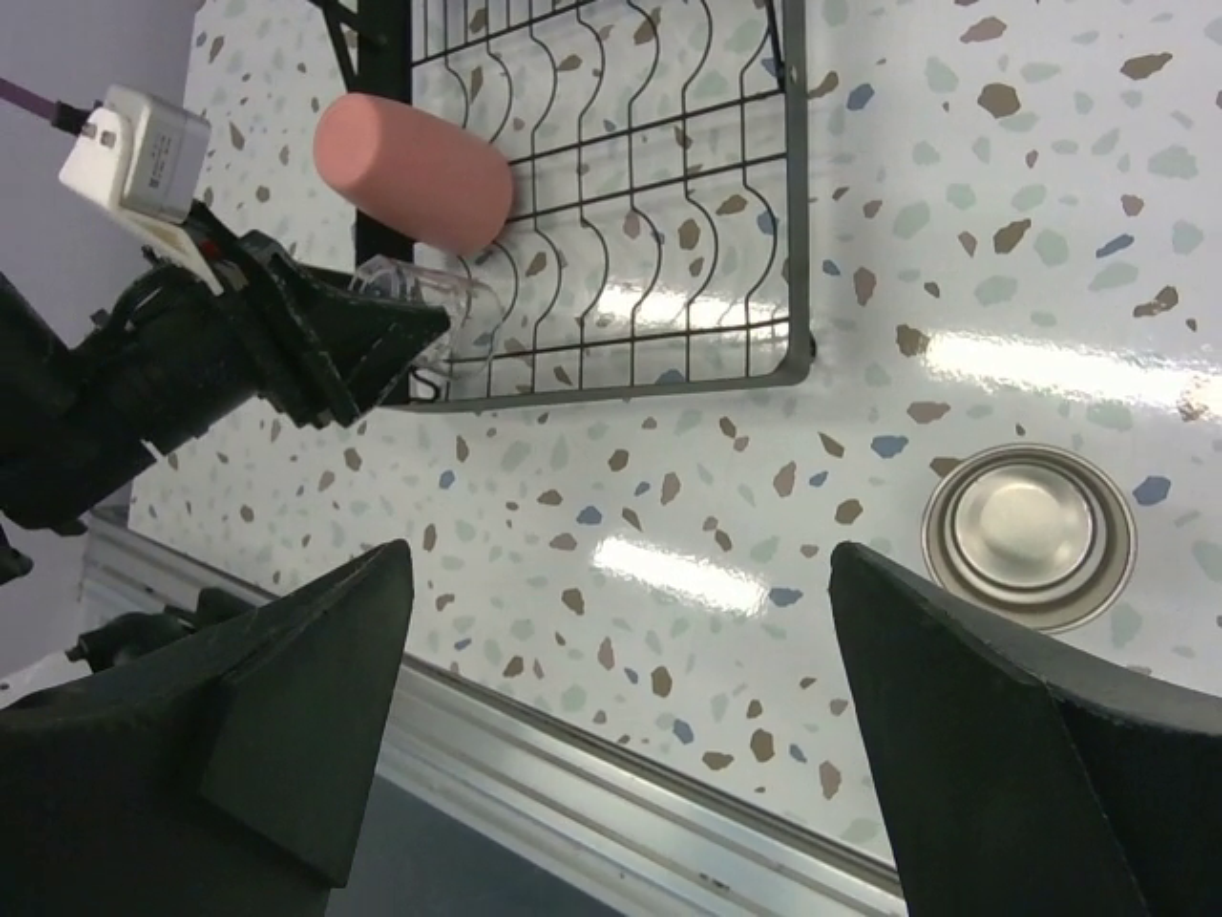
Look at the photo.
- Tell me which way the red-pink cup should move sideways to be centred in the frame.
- right
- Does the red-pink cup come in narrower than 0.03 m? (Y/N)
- N
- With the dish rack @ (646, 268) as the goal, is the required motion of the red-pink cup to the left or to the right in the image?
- right
